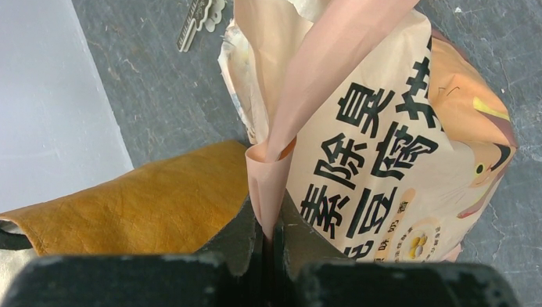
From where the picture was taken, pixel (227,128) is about eighteen inches away.
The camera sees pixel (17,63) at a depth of twenty-one inches.
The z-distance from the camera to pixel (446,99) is eight inches.
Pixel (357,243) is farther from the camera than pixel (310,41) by three inches.
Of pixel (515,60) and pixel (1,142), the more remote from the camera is pixel (1,142).
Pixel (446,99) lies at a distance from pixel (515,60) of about four inches.
